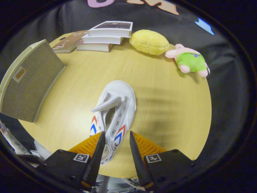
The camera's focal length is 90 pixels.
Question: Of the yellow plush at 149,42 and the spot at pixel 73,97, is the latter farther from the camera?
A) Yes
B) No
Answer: B

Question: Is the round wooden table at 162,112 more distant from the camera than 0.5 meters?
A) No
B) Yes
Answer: A

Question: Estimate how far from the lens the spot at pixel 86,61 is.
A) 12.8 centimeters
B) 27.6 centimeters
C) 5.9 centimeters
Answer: B

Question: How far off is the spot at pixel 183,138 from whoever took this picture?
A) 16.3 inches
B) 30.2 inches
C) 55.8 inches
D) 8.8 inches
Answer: D

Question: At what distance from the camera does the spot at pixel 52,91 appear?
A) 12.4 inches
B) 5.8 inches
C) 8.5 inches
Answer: C

